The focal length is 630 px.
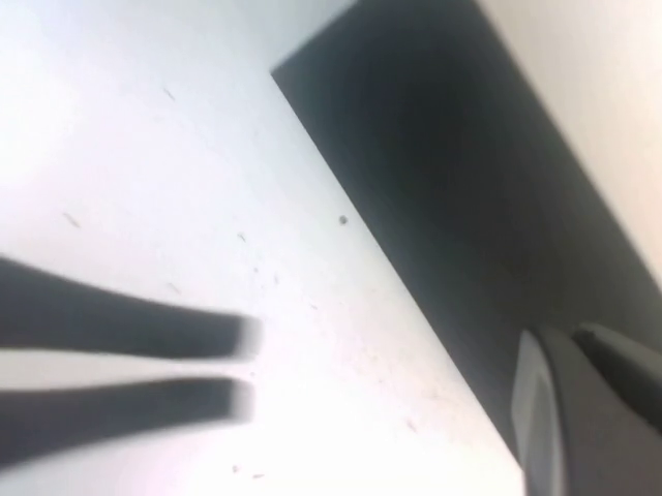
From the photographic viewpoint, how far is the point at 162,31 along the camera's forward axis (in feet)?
0.944

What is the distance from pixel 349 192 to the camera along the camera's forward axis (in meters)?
0.266

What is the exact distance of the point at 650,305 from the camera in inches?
9.17

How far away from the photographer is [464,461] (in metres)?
0.269

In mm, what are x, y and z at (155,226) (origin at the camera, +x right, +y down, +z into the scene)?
(-83, -17, 303)

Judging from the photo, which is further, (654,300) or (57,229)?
(57,229)

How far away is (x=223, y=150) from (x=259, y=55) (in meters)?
0.044

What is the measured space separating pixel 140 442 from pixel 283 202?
146 mm

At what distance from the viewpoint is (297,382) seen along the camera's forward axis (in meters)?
0.288

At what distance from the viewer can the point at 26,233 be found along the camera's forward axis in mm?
327

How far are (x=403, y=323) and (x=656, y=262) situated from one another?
0.099 m

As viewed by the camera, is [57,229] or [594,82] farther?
[57,229]

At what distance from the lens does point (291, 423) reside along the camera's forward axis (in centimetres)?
29.2

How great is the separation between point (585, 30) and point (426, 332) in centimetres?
13.0

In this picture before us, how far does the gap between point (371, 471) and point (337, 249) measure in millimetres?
101

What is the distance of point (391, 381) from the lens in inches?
10.79

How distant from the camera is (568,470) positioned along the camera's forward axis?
2.76 inches

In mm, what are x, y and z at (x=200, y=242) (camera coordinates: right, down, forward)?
(-61, -9, 296)

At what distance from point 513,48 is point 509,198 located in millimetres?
57

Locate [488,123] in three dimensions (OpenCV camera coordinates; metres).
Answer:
(0.062, -0.053, 0.243)
